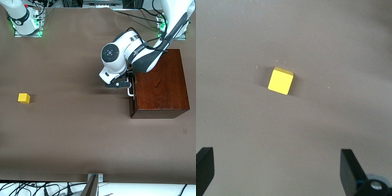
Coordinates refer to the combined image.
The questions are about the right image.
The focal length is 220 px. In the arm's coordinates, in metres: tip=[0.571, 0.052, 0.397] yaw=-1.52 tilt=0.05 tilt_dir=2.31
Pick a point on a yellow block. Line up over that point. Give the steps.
Yellow block: pixel (280, 81)
Spot straight below the gripper: (293, 75)
Gap right in the picture ≈ -0.030 m
Gap up in the picture ≈ -0.005 m
Picture right, in the arm's axes = (cos(yaw), sin(yaw)) = (cos(-1.52), sin(-1.52)) = (0.051, -0.999)
Picture up, in the arm's axes = (-sin(yaw), cos(yaw)) = (0.999, 0.051)
Move = gap right × picture right + gap up × picture up = -0.030 × (0.051, -0.999) + (-0.005) × (0.999, 0.051) = (-0.007, 0.030) m
Target = tip + move = (0.571, 0.052) + (-0.007, 0.030) = (0.564, 0.082) m
Distance to move = √((-0.007)² + 0.030²) = 0.031 m
Lined up already (within 0.02 m)? 0.031 ≥ 0.02, so no
